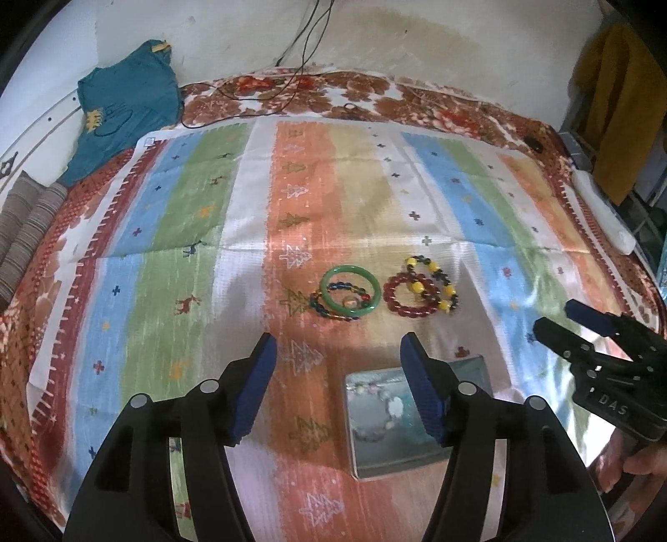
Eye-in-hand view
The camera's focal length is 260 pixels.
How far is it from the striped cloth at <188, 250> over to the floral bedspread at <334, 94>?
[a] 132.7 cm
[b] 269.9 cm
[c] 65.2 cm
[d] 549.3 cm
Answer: [c]
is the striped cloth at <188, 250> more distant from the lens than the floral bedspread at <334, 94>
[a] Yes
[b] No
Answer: [b]
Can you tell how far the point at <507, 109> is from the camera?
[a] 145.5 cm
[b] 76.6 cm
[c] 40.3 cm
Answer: [b]
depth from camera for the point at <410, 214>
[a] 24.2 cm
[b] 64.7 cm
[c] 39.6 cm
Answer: [c]
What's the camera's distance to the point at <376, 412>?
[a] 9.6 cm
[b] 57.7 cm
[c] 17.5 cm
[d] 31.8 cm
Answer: [c]
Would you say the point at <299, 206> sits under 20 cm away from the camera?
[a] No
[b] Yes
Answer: [a]
